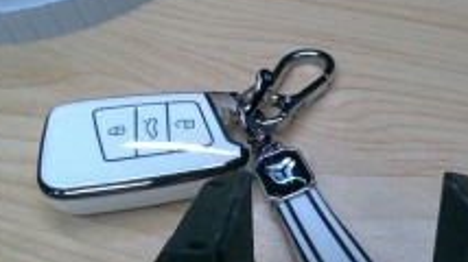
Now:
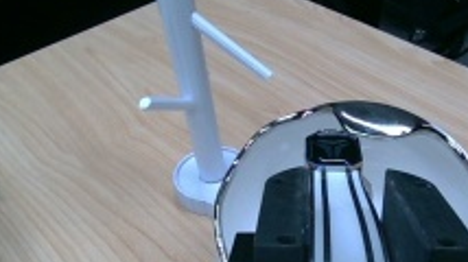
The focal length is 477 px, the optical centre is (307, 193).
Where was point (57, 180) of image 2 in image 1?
out of view
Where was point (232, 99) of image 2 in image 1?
out of view
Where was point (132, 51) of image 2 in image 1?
out of view
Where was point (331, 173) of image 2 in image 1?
moved
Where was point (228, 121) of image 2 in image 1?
out of view
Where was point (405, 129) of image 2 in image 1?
out of view
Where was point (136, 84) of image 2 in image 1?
out of view
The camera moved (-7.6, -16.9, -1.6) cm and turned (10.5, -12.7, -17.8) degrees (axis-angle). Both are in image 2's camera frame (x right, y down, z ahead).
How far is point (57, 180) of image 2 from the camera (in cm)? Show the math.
Same point in image 1: out of view, so can't triangulate
Estimated depth ≈ 37.7 cm
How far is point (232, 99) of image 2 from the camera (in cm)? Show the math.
Same point in image 1: out of view, so can't triangulate
Estimated depth ≈ 44.2 cm
